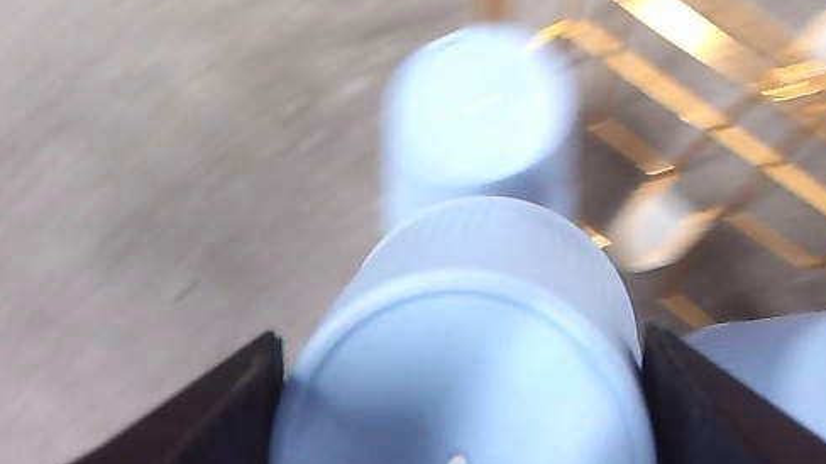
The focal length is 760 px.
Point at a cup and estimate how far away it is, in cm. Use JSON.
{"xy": [462, 436], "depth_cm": 10.7}
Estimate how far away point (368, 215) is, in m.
0.39
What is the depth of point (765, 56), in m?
0.22
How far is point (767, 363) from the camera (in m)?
0.23
